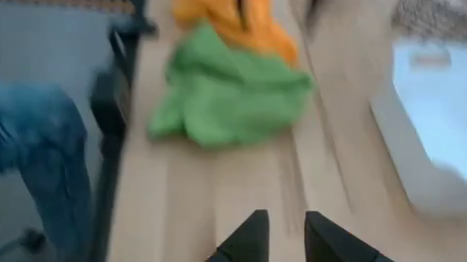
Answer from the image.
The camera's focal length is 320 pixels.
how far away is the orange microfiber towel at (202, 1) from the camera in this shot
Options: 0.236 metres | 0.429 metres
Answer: 0.429 metres
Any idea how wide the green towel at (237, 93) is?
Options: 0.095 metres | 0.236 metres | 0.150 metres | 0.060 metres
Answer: 0.150 metres
